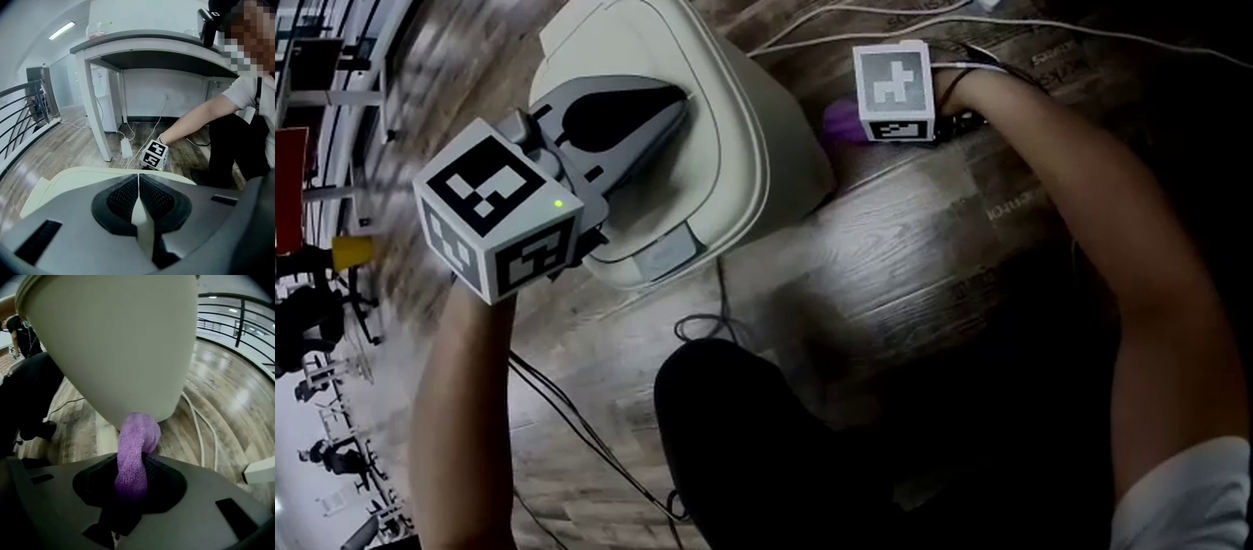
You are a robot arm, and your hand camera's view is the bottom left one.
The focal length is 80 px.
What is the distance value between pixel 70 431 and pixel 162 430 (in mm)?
425

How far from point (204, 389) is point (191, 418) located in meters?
0.203

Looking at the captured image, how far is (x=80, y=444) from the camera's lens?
27.5cm

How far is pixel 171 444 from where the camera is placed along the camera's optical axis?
232 millimetres

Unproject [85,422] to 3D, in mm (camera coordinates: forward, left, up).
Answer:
(338, 248, -50)

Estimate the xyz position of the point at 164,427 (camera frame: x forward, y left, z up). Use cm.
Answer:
(27.0, -9.1, -5.2)

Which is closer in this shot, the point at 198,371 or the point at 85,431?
the point at 85,431

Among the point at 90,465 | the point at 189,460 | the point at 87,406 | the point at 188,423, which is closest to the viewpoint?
the point at 90,465

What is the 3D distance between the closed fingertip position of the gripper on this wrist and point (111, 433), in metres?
0.200

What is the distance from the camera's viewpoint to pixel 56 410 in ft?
1.543

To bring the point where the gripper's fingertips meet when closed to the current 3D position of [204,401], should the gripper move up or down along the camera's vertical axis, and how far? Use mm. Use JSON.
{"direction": "up", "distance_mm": 105}

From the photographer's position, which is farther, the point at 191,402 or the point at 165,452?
the point at 191,402

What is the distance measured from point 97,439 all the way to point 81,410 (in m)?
0.240

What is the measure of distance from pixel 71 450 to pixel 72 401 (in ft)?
1.237

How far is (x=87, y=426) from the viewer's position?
32.3cm

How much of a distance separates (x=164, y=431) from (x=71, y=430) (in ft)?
1.393

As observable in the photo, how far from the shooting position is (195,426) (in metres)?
0.249

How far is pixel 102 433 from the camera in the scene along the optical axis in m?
0.292

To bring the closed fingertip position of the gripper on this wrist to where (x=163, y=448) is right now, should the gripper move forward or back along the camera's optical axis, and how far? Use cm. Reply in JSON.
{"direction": "forward", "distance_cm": 12.6}

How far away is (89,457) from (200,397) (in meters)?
0.515

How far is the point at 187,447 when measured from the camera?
217 mm

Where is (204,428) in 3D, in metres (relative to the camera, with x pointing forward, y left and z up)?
(0.239, -0.236, -0.054)

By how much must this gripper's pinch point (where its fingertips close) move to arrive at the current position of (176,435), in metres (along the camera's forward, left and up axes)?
(0.141, -0.142, -0.020)

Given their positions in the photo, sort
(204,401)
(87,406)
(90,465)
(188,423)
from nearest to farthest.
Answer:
(90,465), (188,423), (204,401), (87,406)

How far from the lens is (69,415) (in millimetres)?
397

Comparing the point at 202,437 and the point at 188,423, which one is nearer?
the point at 202,437

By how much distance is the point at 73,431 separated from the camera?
321 mm
